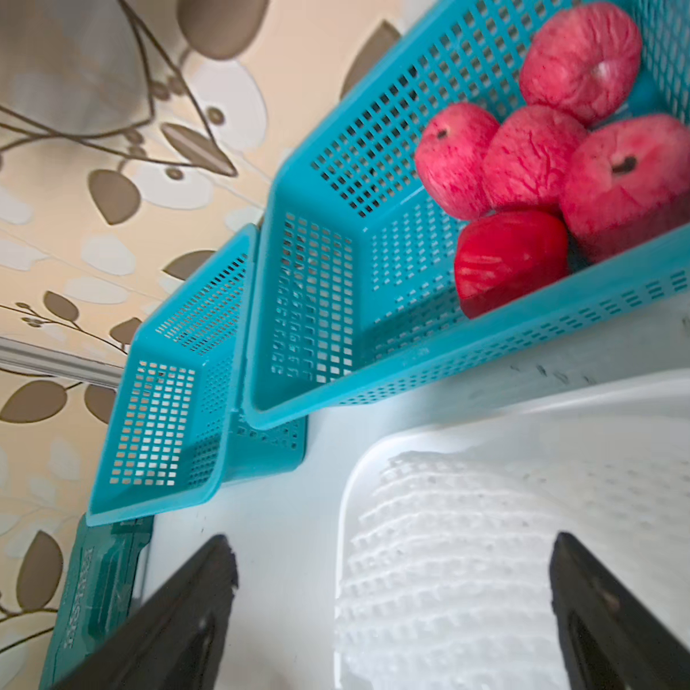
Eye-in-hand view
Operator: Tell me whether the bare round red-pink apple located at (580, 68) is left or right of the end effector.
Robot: Right.
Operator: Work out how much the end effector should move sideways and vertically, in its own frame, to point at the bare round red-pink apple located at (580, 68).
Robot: 0.122 metres to the right / 0.122 metres up.
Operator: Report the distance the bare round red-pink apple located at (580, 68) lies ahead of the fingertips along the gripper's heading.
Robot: About 0.227 metres.
